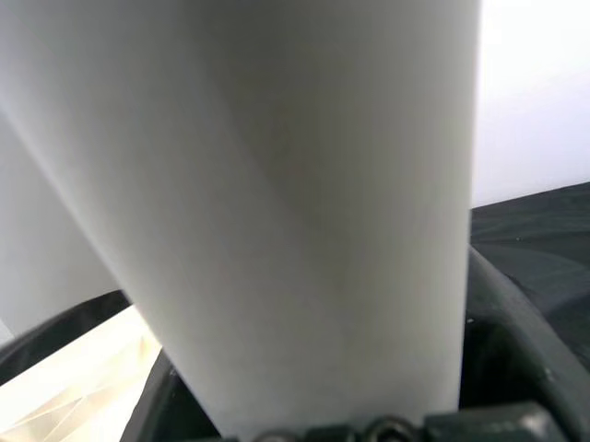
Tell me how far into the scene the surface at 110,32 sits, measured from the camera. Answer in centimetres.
4.0 centimetres
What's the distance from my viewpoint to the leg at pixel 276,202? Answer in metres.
0.048 metres
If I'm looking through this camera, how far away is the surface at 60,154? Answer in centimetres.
5.0 centimetres
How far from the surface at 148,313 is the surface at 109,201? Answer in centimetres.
2.1 centimetres
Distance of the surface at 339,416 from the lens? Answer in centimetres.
6.7 centimetres
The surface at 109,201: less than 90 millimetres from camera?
Yes
